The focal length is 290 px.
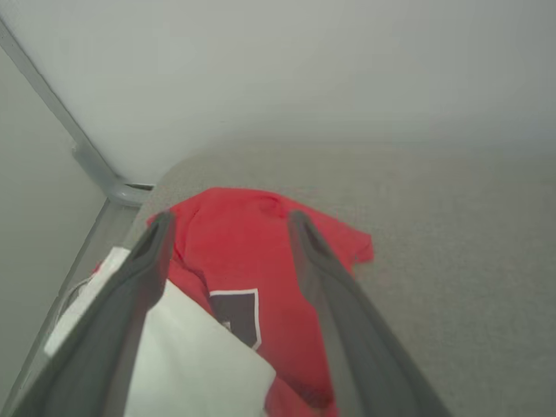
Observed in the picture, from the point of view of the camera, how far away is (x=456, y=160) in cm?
30.2

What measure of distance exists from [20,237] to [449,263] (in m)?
0.647

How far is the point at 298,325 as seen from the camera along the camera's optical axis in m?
0.158

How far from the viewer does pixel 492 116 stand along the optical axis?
41.7 centimetres

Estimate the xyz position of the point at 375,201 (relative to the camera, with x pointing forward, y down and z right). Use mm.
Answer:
(273, -6, 88)

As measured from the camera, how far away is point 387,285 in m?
0.227

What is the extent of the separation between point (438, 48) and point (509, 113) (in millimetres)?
147

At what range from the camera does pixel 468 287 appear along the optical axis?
22.3 centimetres

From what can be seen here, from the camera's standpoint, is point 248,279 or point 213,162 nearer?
point 248,279

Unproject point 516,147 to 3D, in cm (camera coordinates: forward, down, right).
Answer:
(44.7, -9.0, 35.1)

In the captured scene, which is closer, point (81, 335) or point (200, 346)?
point (81, 335)

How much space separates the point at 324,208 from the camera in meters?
0.271

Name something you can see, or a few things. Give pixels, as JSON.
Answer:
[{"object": "metal post", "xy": [47, 98]}]

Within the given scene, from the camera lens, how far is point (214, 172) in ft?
1.027

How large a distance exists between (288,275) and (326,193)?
12.9 cm

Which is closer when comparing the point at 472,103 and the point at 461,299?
the point at 461,299

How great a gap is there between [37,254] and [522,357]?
70.1cm

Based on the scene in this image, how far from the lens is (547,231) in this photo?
24.7cm
